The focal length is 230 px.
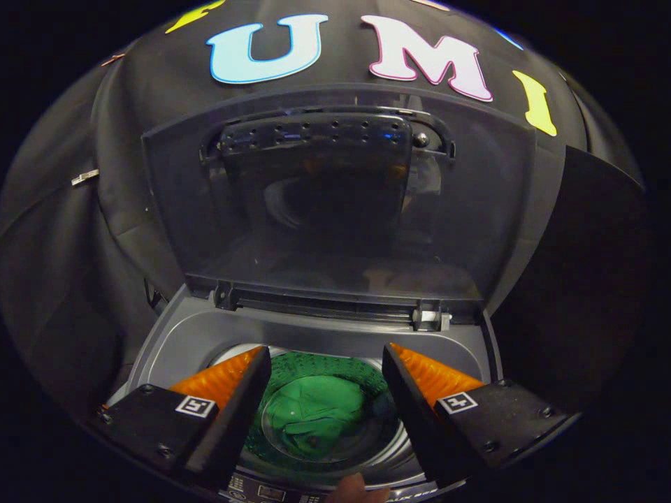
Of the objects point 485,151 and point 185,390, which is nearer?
point 185,390

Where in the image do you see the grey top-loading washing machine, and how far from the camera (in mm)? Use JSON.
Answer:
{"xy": [182, 341], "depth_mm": 187}

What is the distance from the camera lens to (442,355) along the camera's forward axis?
18.4cm

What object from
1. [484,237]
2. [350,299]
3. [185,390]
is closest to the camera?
[185,390]

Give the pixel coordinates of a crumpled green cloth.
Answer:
(315, 415)

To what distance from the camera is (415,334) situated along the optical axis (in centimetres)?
18.3

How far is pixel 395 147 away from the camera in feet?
0.482

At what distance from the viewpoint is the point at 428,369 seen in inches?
4.00

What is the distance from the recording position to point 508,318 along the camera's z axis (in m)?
0.201

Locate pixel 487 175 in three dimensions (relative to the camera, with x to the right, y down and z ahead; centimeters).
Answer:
(12.1, -7.1, 14.4)

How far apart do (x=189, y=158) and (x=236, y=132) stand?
5.5 cm

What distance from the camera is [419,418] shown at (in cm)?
6.4

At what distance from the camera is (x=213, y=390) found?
77mm

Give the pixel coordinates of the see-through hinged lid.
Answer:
[336,202]

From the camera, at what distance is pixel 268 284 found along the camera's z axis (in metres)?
0.240

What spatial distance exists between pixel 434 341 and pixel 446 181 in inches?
6.21

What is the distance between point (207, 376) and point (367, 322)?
151mm

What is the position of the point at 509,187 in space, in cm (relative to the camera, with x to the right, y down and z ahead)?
(14.4, -6.3, 14.3)

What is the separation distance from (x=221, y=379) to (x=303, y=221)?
15.1cm

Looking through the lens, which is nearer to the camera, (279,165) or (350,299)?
(279,165)
